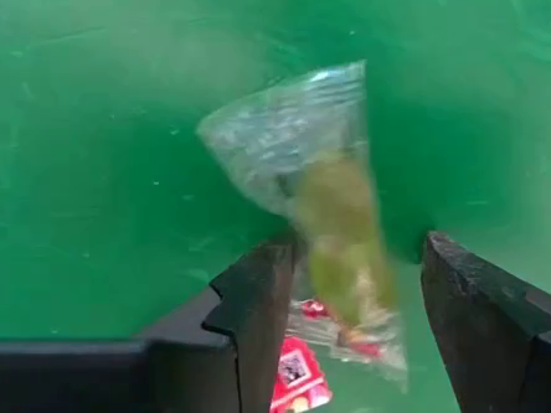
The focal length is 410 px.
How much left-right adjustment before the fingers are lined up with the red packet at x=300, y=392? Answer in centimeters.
1.7 cm to the left
